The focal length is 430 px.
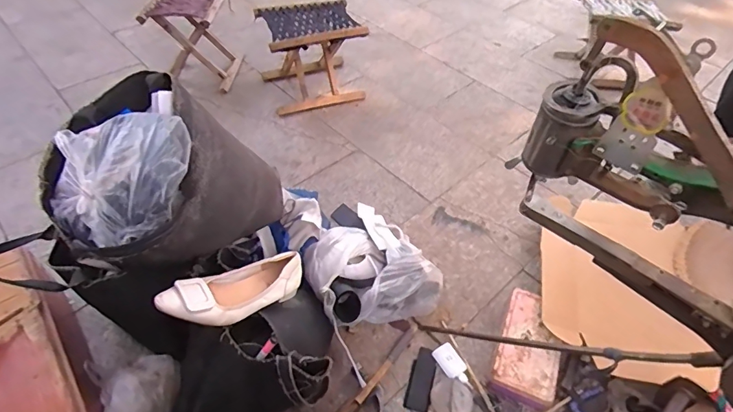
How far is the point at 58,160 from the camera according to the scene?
69.6 centimetres

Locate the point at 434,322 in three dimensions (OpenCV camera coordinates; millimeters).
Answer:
(149, 253, 938)

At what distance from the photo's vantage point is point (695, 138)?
0.363m

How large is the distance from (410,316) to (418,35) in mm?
1237

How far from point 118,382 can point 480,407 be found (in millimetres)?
664

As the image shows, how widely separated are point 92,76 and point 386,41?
4.266 feet

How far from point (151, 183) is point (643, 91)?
61.8cm

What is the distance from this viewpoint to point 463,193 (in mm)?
1201

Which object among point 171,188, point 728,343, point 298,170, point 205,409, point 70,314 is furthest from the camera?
point 298,170

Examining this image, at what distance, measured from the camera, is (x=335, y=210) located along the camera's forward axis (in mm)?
1180

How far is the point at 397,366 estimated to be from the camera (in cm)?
87.8

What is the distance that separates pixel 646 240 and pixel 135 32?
8.100ft

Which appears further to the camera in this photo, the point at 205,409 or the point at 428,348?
the point at 428,348

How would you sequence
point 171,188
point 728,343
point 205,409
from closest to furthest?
point 728,343, point 171,188, point 205,409

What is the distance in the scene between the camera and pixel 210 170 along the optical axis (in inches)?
28.18

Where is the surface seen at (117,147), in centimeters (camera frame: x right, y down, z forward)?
(-38.3, -9.0, 66.1)

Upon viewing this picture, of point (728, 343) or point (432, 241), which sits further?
point (432, 241)

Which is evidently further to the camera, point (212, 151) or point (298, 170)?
point (298, 170)

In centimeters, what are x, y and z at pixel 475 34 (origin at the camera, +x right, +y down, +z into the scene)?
(44.1, -69.2, 173.8)

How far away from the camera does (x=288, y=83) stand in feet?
5.320

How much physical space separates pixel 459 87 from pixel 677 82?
47.46 inches

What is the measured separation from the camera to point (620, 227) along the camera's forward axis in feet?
3.413

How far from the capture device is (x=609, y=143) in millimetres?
424
